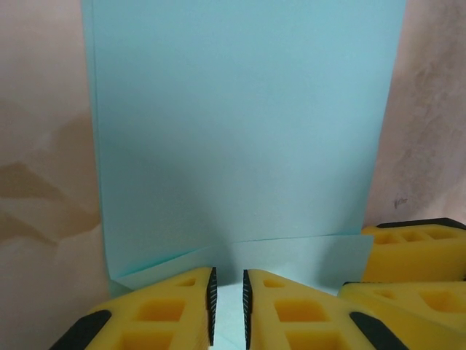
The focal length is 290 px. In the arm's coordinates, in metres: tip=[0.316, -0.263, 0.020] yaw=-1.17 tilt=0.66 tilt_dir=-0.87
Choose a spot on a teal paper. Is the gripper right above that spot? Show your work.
Teal paper: pixel (238, 111)
Where the gripper would land: (223, 275)
Offset right in the picture ≈ 0.006 m
Offset up in the picture ≈ 0.054 m
Picture right, in the arm's axes = (cos(yaw), sin(yaw)) = (cos(-1.17), sin(-1.17)) = (0.390, -0.921)
Picture up, in the arm's axes = (-sin(yaw), cos(yaw)) = (0.921, 0.390)
Move = offset right × picture right + offset up × picture up = 0.006 × (0.390, -0.921) + 0.054 × (0.921, 0.390) = (0.052, 0.016) m
Target = tip + move = (0.316, -0.263) + (0.052, 0.016) = (0.368, -0.247) m
Length of the move = √(0.052² + 0.016²) = 0.054 m
Lined up (within 0.02 m)? 0.054 ≥ 0.02, so no
